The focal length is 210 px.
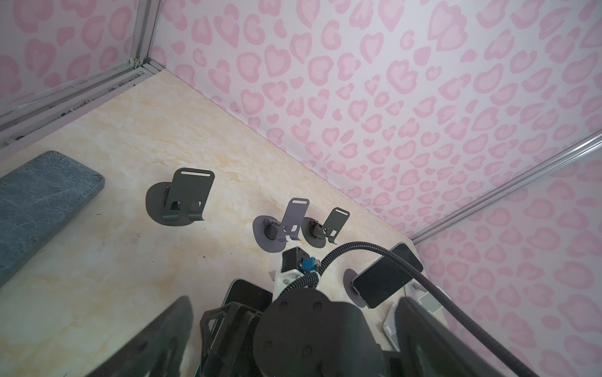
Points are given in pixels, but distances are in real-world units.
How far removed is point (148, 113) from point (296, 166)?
411 millimetres

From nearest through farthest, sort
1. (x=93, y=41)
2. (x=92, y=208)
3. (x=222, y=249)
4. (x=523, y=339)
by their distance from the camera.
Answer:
(x=92, y=208)
(x=222, y=249)
(x=93, y=41)
(x=523, y=339)

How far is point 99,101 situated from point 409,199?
0.97 metres

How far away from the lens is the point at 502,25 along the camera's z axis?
516 millimetres

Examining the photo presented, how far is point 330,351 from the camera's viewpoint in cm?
11.7

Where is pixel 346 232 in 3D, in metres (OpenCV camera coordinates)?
(0.165, 0.129, 0.651)

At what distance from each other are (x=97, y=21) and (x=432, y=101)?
2.710 ft

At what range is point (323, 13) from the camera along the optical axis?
51.0 centimetres

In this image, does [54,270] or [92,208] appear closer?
[54,270]

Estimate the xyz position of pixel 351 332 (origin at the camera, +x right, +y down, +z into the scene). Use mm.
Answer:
(34, 78, 122)

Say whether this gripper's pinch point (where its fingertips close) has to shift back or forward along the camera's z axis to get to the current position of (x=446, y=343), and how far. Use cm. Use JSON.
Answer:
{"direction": "back", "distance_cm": 2.9}

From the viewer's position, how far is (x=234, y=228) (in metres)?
0.41

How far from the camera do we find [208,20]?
1.718 ft

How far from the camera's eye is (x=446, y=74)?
0.58m

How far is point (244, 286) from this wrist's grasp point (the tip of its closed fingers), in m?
0.21

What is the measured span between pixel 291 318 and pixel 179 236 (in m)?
0.26

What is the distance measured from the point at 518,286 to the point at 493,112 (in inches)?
20.45

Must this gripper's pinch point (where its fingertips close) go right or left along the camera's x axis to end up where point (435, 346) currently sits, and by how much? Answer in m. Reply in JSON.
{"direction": "right", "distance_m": 0.048}

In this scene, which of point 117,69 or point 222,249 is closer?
point 222,249

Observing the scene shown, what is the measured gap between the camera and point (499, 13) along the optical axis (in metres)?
0.50

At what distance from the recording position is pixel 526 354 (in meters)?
0.60

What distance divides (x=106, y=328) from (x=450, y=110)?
877 millimetres

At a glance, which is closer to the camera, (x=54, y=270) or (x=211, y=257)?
(x=54, y=270)

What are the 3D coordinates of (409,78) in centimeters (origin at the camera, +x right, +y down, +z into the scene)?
(32.7, -28.8, 59.1)

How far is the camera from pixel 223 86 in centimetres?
61.6

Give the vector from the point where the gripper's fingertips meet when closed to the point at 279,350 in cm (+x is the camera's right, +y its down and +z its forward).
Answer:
(-0.7, 4.2, 3.5)

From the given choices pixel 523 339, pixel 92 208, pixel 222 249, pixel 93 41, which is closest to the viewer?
pixel 92 208
